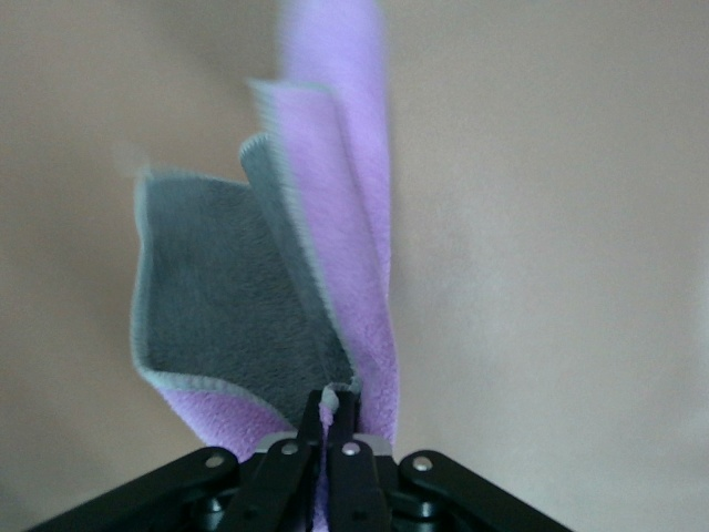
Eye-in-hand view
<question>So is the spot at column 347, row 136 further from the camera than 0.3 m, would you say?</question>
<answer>No.</answer>
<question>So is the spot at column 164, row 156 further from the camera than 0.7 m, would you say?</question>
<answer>No.</answer>
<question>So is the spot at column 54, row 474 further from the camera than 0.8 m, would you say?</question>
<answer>No.</answer>
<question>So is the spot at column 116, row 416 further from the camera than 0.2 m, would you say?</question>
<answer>Yes.</answer>
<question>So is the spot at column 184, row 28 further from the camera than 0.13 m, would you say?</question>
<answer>Yes.</answer>
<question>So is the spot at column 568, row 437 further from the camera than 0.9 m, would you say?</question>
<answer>No.</answer>
